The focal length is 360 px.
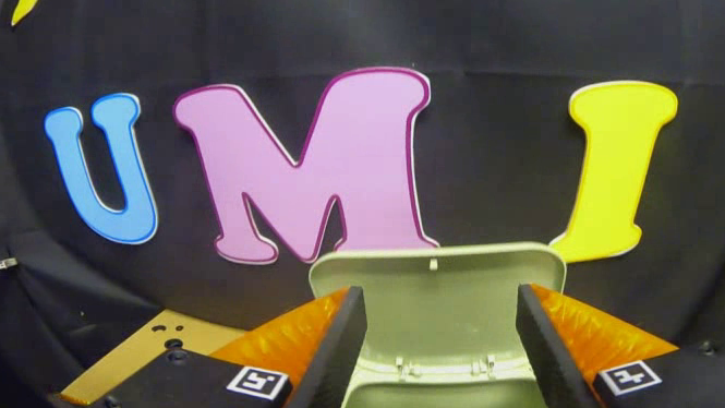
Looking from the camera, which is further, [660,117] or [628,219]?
[628,219]

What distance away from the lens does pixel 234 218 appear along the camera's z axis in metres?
0.50

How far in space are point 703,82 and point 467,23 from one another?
0.35m

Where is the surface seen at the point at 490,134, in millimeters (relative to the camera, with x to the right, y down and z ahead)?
(144, -87, 368)

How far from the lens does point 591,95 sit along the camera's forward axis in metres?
0.31

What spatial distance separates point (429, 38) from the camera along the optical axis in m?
0.33

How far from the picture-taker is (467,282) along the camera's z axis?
0.24 m

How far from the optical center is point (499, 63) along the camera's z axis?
327 millimetres

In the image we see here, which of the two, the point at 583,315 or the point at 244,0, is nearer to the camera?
the point at 583,315

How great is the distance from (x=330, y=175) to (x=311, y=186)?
0.03 m

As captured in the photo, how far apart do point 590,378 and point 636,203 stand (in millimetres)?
439

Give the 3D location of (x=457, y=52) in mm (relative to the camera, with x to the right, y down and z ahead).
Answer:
(98, -183, 331)

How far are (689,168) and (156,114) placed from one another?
0.79 metres

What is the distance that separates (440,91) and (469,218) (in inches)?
7.31

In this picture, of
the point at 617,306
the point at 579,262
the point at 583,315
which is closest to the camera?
the point at 583,315

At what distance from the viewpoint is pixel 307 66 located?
37.0cm

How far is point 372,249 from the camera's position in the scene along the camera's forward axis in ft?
1.57

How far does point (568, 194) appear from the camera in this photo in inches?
15.23

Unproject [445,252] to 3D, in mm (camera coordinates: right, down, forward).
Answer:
(54, 38, 228)

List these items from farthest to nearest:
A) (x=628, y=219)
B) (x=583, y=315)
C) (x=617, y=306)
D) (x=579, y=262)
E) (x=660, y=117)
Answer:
1. (x=617, y=306)
2. (x=579, y=262)
3. (x=628, y=219)
4. (x=660, y=117)
5. (x=583, y=315)

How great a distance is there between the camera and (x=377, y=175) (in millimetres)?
418

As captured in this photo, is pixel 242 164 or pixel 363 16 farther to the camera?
pixel 242 164

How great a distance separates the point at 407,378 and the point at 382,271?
17.2 centimetres
